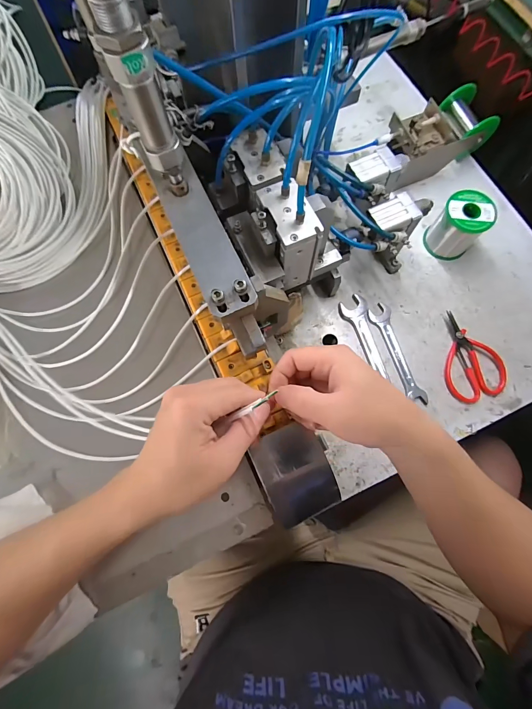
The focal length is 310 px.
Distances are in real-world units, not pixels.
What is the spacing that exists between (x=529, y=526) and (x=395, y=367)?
0.234m

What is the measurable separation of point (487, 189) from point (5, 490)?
0.800 meters

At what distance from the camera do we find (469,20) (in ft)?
4.192

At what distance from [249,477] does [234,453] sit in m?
0.085

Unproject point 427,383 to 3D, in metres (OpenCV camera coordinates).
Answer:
(0.232, 0.041, 0.445)

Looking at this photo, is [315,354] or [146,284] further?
[146,284]

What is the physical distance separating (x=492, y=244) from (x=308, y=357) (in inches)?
17.98

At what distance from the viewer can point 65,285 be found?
369 mm

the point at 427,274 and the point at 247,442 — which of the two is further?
the point at 427,274

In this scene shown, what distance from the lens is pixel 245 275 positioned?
0.262 metres

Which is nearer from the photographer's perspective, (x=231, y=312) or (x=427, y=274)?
(x=231, y=312)

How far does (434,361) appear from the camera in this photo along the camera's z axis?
44.9 cm

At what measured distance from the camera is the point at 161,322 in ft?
1.155

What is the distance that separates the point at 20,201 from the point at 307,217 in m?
0.319

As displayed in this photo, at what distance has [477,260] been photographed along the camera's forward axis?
0.495m

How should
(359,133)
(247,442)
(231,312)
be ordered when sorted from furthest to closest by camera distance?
(359,133) → (231,312) → (247,442)

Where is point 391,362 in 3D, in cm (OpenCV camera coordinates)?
(18.2, 1.2, 45.2)

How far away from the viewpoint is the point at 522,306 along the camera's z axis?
1.541ft

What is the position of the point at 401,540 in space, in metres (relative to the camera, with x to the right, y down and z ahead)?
(0.215, 0.296, 0.494)

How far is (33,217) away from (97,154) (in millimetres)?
123

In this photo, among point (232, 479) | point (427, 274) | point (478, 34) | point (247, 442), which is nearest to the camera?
point (247, 442)

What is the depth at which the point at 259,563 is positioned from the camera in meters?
0.417

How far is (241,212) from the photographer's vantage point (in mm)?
343
